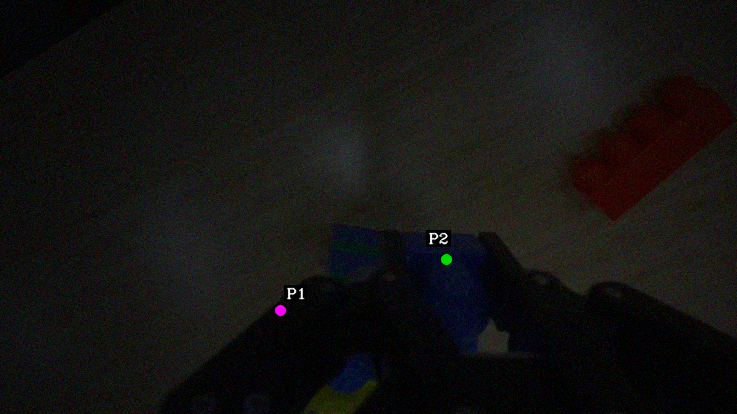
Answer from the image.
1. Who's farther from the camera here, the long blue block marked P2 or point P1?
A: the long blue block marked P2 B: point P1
A
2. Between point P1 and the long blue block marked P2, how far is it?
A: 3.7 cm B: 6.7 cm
B
